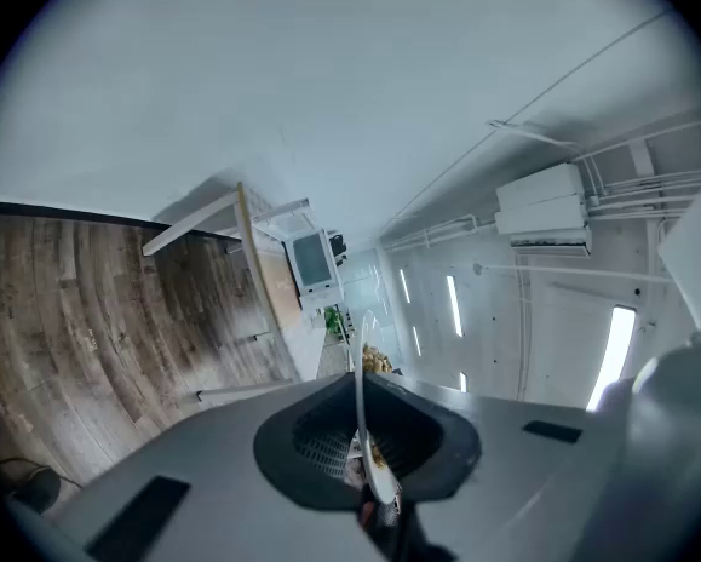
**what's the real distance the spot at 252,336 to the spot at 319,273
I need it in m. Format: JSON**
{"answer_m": 1.17}

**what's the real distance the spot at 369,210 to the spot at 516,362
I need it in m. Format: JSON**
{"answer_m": 3.55}

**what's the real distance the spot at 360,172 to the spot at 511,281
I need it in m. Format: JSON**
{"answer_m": 2.82}

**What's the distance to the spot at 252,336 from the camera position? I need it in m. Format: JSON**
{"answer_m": 1.66}

